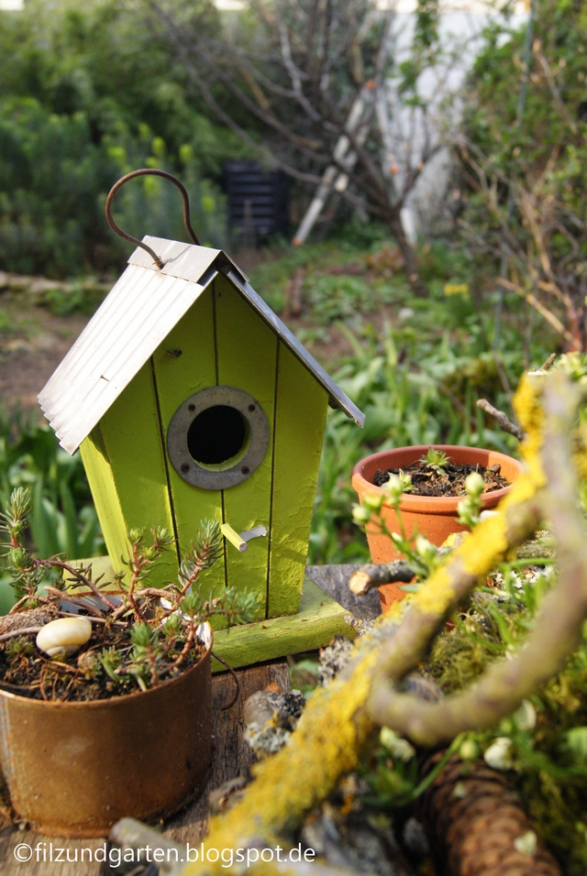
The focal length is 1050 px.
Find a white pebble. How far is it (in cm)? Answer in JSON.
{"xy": [63, 636], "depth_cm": 48.7}
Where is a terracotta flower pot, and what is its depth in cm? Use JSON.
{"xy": [422, 507], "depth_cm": 59.3}
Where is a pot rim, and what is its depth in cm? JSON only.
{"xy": [428, 499], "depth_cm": 59.4}
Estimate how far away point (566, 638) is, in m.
0.361
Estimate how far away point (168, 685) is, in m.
0.480
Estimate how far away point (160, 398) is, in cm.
59.7
